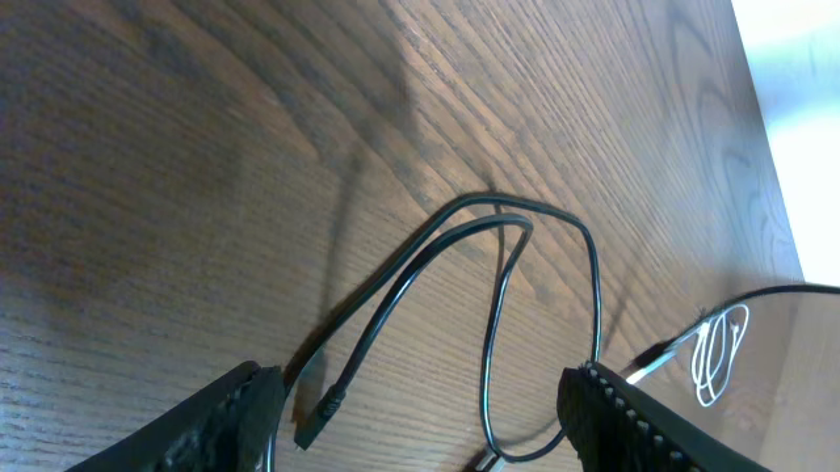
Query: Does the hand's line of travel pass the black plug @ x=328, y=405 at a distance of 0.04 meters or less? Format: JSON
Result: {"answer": false}
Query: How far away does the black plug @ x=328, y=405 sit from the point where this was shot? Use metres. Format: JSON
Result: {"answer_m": 0.173}
